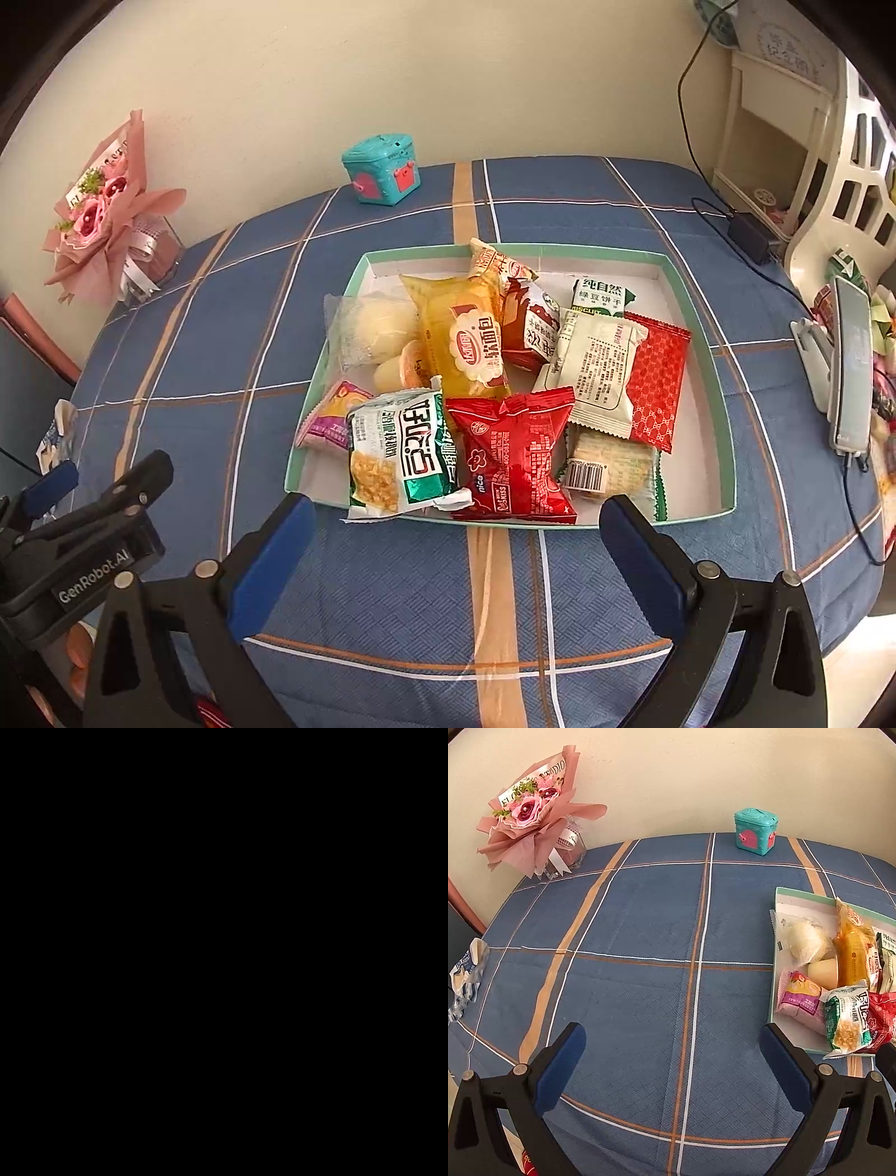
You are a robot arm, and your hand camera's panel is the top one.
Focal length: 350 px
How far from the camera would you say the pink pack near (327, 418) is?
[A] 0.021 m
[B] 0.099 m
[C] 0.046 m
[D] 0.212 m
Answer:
[D]
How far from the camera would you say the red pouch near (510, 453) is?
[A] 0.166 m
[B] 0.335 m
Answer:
[A]
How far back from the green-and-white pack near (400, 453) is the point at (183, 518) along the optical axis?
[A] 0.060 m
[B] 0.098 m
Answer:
[A]
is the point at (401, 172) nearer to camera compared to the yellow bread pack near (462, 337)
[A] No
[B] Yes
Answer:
[A]
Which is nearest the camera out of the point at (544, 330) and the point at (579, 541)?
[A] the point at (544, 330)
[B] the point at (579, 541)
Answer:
[B]
